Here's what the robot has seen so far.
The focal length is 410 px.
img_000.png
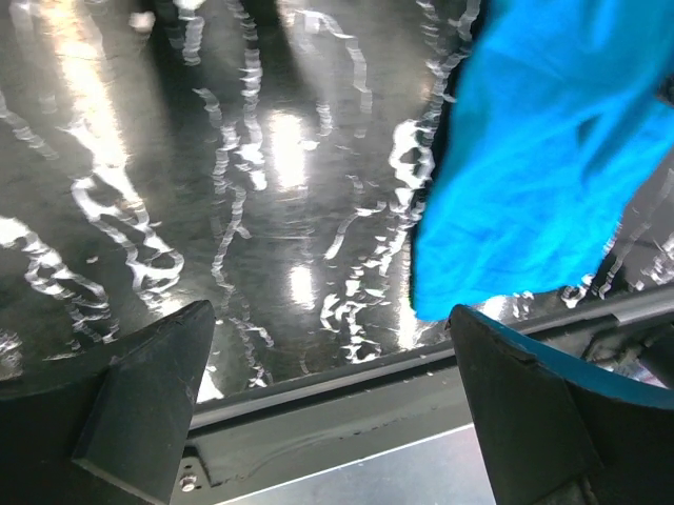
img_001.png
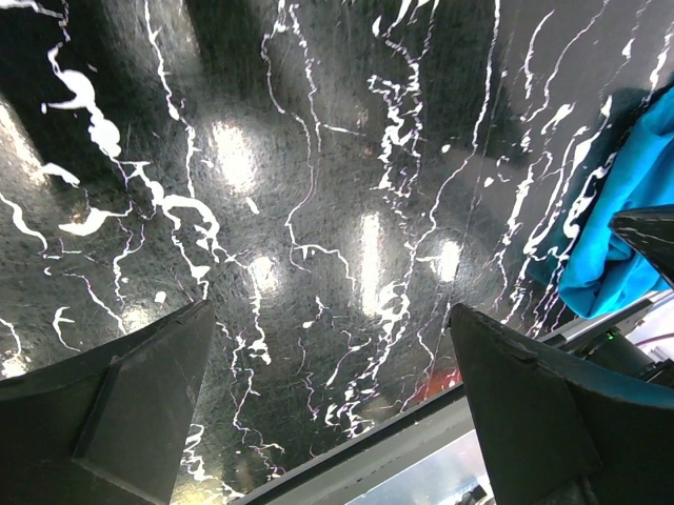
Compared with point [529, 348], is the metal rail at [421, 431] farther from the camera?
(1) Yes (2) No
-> 1
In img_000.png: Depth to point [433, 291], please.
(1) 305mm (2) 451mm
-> 1
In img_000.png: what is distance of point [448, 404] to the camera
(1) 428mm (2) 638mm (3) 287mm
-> 1
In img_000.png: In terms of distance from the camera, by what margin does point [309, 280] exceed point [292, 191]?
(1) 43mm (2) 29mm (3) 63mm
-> 1
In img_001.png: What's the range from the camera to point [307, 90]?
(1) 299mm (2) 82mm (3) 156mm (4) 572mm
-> 3
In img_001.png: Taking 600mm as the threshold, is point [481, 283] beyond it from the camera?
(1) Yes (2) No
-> 2
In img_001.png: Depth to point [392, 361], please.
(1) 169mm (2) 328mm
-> 2
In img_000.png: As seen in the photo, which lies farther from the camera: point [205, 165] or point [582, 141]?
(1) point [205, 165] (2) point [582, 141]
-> 2
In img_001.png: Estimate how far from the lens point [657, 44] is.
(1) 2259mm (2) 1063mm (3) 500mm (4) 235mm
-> 4
